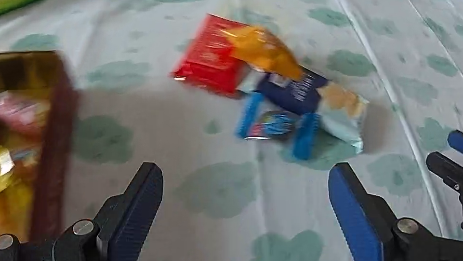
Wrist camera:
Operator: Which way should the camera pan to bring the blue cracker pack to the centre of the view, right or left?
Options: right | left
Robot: right
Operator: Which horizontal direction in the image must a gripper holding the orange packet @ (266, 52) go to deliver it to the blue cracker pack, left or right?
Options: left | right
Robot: right
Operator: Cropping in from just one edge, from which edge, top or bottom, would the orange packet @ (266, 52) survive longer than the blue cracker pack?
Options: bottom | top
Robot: bottom
